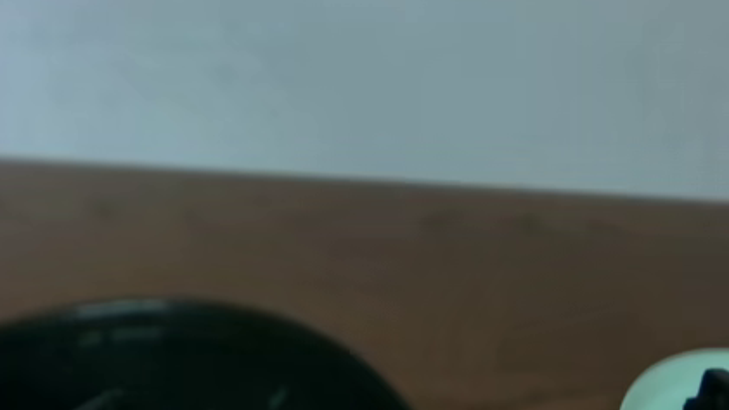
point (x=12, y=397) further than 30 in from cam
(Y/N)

N

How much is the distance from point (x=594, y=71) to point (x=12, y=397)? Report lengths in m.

0.544 m

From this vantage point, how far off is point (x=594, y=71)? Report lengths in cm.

55.1 cm

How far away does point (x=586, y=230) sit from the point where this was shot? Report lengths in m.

0.527 m

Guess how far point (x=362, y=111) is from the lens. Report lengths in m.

0.590 m

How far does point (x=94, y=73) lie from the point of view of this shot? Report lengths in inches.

24.0 in

